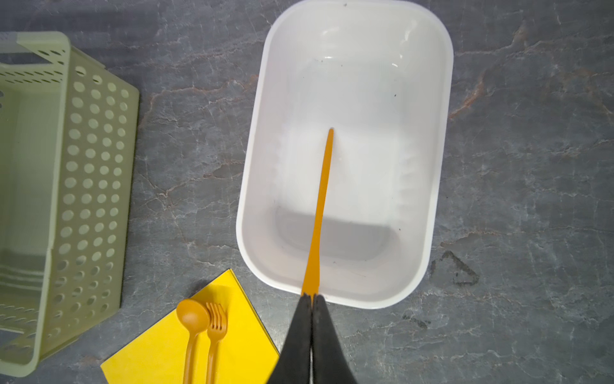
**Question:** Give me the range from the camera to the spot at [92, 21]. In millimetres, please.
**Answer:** Looks like 299 mm.

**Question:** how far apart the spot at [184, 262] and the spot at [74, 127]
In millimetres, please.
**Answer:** About 168 mm apart.

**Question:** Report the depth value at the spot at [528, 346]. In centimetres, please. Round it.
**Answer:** It's roughly 22 cm from the lens.

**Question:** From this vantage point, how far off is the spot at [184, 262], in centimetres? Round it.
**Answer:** It's roughly 26 cm from the lens.

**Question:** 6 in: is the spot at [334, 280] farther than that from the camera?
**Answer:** Yes

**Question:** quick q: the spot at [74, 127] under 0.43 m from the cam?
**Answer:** Yes

